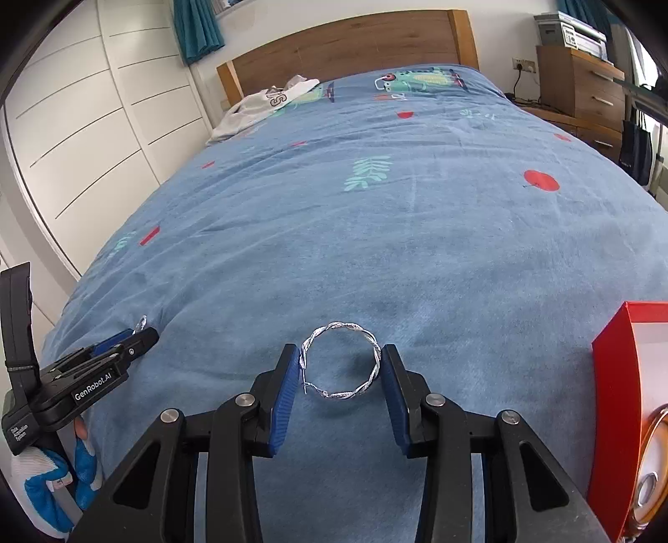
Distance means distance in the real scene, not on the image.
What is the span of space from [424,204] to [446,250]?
0.064 m

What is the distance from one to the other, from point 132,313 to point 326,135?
0.447m

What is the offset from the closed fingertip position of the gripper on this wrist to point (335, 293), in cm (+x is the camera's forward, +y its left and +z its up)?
(2.7, 0.4, 3.2)

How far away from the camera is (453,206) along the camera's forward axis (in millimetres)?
192

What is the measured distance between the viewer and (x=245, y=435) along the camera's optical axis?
2.38 inches

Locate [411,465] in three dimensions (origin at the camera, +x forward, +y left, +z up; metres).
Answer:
(0.082, -0.028, -0.072)

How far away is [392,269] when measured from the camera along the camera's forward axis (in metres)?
0.159

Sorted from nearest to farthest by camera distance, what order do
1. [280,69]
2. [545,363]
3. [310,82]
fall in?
[545,363], [310,82], [280,69]

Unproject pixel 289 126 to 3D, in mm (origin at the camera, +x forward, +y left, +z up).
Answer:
(647, 150, 467)

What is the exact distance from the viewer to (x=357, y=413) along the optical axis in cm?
10.4

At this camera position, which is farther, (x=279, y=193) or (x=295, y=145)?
(x=295, y=145)

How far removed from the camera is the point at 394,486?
7.7 cm

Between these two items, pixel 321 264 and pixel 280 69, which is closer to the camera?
pixel 321 264

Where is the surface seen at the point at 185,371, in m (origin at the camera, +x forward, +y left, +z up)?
(0.141, 0.102, -0.057)

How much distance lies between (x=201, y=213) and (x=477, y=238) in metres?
0.337

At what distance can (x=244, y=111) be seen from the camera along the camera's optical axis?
1002 mm

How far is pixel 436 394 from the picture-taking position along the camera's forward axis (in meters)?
0.076

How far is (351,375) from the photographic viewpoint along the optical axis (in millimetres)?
117

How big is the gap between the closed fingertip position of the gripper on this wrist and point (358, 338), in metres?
0.012

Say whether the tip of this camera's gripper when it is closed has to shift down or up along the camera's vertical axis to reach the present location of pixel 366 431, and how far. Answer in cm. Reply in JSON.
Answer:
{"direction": "down", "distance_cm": 2.6}

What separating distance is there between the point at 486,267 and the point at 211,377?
0.180m

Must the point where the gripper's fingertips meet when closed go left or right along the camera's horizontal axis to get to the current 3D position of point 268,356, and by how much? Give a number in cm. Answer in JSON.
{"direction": "left", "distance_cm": 4.1}

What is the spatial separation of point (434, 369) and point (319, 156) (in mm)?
341

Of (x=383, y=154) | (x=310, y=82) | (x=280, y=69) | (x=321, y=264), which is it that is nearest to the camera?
(x=321, y=264)

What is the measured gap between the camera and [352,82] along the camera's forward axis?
0.880 meters

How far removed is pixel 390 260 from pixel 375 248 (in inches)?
0.65
